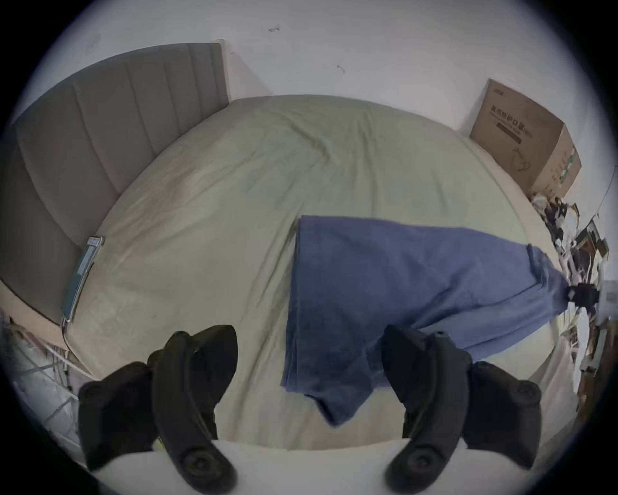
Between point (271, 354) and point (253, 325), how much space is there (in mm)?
29

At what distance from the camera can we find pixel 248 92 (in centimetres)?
70.8

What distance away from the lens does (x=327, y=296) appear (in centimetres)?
16.3

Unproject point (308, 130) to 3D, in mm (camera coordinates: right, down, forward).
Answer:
(-2, -280, 378)

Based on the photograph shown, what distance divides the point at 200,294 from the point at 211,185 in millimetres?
179

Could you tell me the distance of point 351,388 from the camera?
114mm

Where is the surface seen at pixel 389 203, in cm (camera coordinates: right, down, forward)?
(11.6, -6.5, 24.2)

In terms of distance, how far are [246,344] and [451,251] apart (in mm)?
261

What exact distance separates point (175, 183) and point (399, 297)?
0.384m

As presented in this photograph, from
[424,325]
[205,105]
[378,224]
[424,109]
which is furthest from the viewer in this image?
[424,109]

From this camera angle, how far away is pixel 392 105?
0.734m

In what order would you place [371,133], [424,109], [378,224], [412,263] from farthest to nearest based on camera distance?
[424,109] > [371,133] > [378,224] > [412,263]

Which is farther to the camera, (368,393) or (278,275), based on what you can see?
(278,275)

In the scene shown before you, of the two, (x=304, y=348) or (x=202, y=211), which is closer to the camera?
(x=304, y=348)

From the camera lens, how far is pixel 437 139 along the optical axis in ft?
1.583

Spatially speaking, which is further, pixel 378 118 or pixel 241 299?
pixel 378 118

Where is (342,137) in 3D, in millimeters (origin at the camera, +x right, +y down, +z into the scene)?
(76, -255, 366)

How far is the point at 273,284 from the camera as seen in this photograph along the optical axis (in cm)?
16.9

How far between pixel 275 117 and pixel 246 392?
60.2cm

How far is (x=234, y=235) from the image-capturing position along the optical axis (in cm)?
20.0

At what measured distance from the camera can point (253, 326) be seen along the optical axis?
0.145 m

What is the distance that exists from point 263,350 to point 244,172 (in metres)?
0.258

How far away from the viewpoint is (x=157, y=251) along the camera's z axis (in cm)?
18.0
